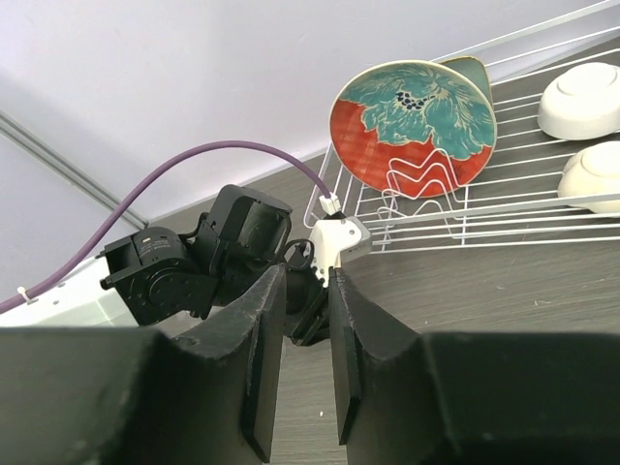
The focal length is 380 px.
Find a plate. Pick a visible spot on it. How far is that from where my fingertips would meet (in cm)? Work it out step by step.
Where the fingertips would meet: pixel (304, 277), depth ≈ 14.9 cm
Plate: pixel (401, 110), depth ≈ 49.3 cm
Forward = object depth - fingertip depth = 49.3 - 14.9 = 34.4 cm
Right of the fingertips ≈ 12.0 cm
Down from the fingertips ≈ -17.6 cm
Straight-line distance = sqrt(forward^2 + right^2 + down^2) = sqrt(34.4^2 + 12.0^2 + (-17.6)^2) = 40.5 cm
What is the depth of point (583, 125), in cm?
46.6
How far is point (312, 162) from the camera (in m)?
0.806
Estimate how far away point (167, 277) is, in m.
0.310
